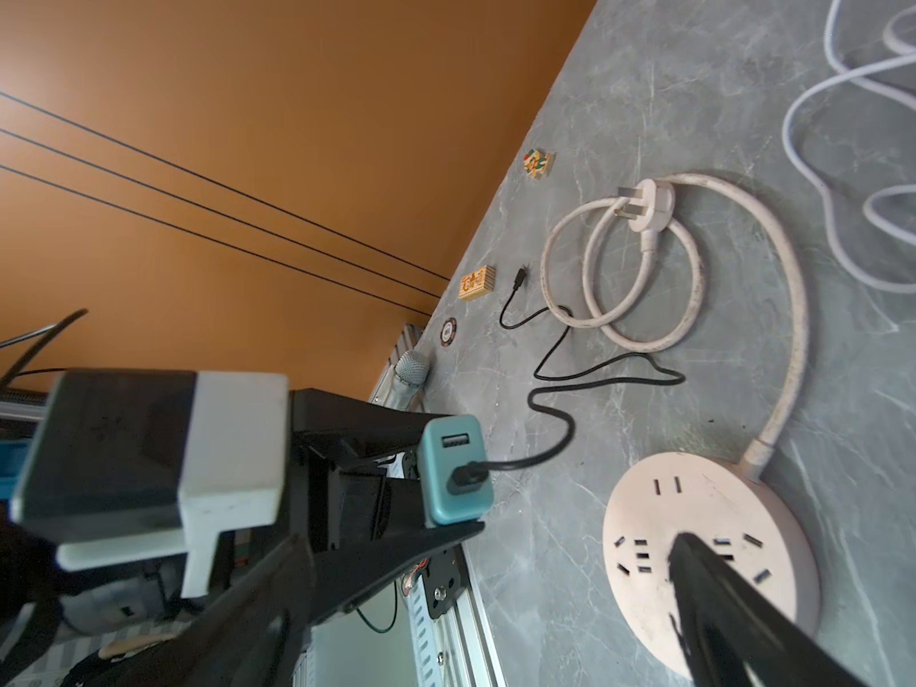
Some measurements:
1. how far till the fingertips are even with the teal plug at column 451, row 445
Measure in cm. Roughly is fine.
7 centimetres more.
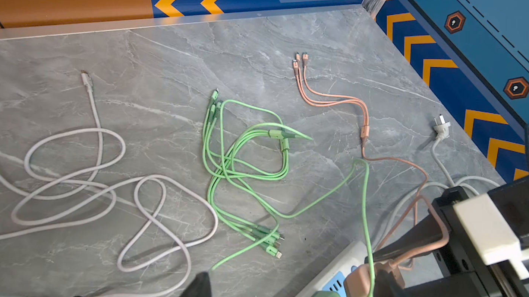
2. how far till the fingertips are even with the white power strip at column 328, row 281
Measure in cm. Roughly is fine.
14 centimetres more.
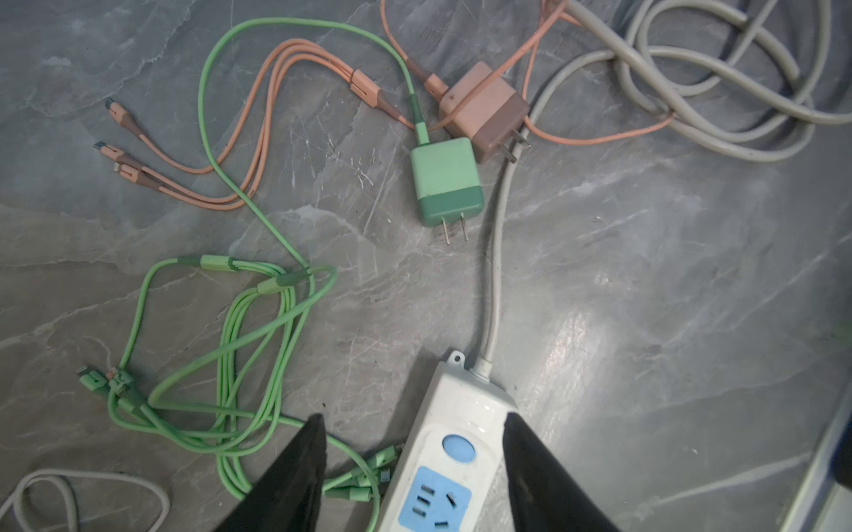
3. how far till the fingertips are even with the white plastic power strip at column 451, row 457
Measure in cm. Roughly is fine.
5 centimetres more.
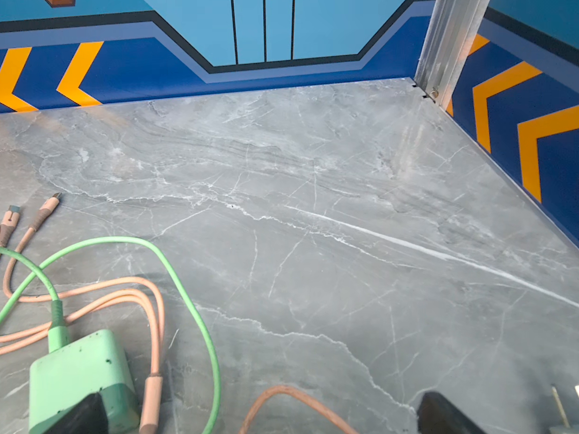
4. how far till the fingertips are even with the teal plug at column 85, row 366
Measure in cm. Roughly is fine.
5 centimetres more.
